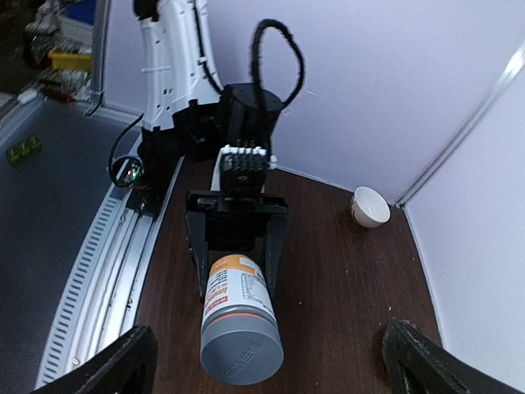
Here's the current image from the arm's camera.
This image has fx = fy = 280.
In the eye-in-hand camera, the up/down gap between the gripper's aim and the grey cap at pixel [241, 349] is 5.3 centimetres down.
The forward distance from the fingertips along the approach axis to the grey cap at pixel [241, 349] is 3.4 centimetres.
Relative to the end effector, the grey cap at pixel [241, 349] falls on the left.
